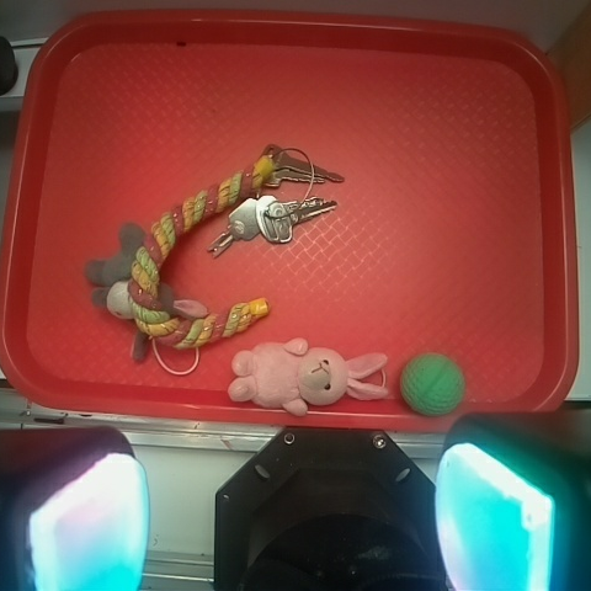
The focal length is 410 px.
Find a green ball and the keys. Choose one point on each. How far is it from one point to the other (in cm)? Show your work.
Green ball: at (431, 382), depth ≈ 26.1 cm
Keys: at (270, 218), depth ≈ 29.4 cm
Gap in the image plane ≈ 15.4 cm
Depth gap = 29.4 - 26.1 = 3.3 cm
Straight-line distance = √(gap in the image plane² + depth gap²) = √(15.4² + 3.3²) = 15.7 cm
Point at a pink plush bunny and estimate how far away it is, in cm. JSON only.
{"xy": [301, 372], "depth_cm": 26.6}
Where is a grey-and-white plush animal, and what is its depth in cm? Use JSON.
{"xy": [108, 269], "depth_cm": 26.6}
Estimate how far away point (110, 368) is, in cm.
29.0
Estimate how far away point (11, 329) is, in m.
0.283
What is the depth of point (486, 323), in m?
0.289
